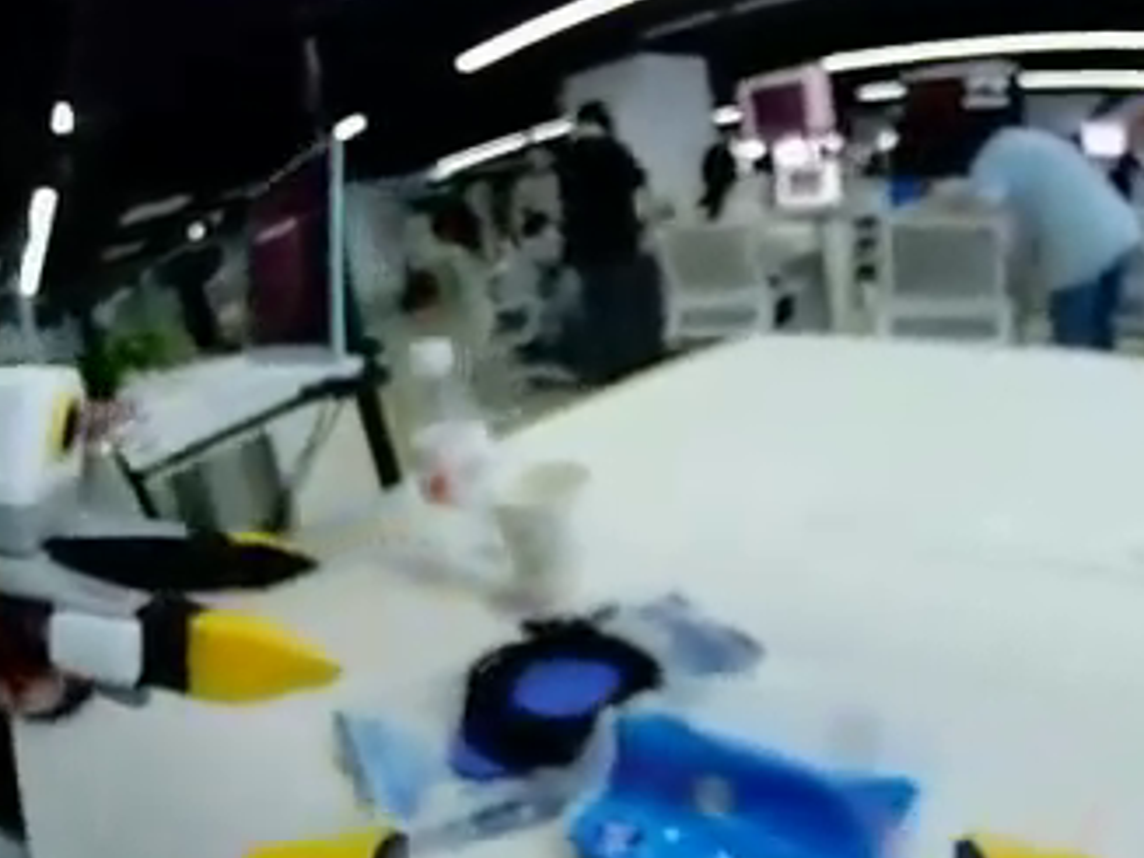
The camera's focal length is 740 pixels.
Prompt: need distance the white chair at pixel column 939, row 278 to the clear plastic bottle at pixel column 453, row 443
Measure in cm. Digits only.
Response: 232.2

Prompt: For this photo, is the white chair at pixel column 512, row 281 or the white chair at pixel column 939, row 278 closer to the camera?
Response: white chair at pixel column 939, row 278

